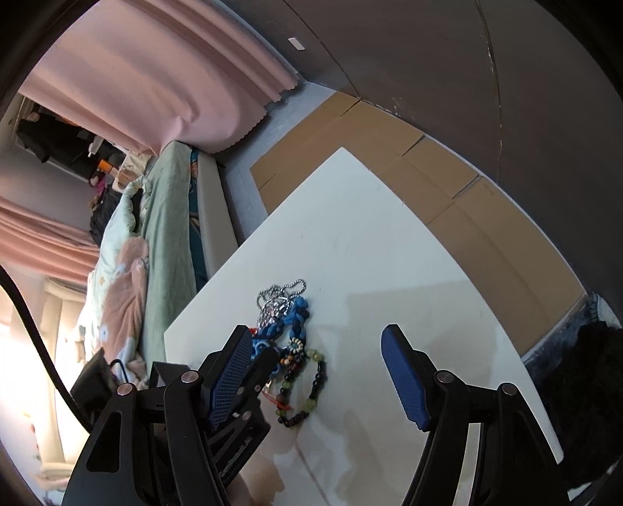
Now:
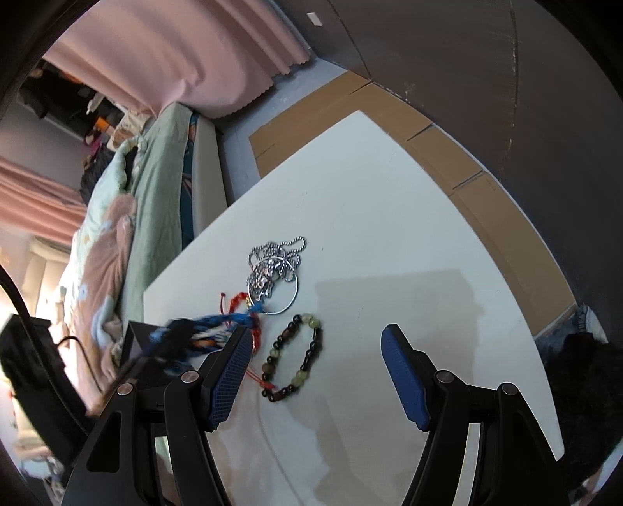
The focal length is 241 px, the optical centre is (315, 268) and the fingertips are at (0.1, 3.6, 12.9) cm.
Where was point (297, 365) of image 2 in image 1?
[306, 395]
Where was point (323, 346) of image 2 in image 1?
[327, 377]
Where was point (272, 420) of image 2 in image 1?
[289, 446]
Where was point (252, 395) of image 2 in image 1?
[270, 420]
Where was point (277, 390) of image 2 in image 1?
[291, 415]
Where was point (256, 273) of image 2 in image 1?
[264, 315]
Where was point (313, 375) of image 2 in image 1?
[322, 402]
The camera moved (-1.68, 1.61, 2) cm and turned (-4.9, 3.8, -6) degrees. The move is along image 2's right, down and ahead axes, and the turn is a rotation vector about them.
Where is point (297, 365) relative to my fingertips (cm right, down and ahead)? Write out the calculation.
Same point in image 1: (306, 395)
Lens distortion: large, but it has little effect on this depth
Without the rotation = (306, 395) rotated by (4.9, -3.8, 6) degrees = (279, 368)
Shift in x = 279 − 297 = -18 px
Pixels from centre = 279 − 315 = -36 px
Depth = (focal length × move right − pixels from centre × move ahead) / shift = (241 × (-1.68) − (-36) × 2) / (-18) = (-404.88 − (-72)) / (-18) = -332.88 / (-18) = 18.5 cm
Right of the camera ≈ -1.5 cm
Down from the camera ≈ 7.9 cm
Offset = (right, down, depth) − fingertips = (-1.5, 7.9, 18.5) − (0.1, 3.6, 12.9) = (-1.6, 4.3, 5.6) cm
Would the fingertips close on that exact spot? no
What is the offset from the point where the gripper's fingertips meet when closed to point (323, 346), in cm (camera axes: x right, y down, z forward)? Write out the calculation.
Same point in image 1: (327, 377)
Lens distortion: small
Without the rotation = (327, 377) rotated by (4.9, -3.8, 6) degrees = (301, 353)
Shift in x = 301 − 323 = -22 px
Pixels from centre = 301 − 315 = -14 px
Depth = (focal length × move right − pixels from centre × move ahead) / shift = (241 × (-1.68) − (-14) × 2) / (-22) = (-404.88 − (-28)) / (-22) = -376.88 / (-22) = 17.1 cm
Right of the camera ≈ 0.6 cm
Down from the camera ≈ 5.8 cm
Offset = (right, down, depth) − fingertips = (0.6, 5.8, 17.1) − (0.1, 3.6, 12.9) = (0.5, 2.2, 4.2) cm
Would the fingertips close on that exact spot? no
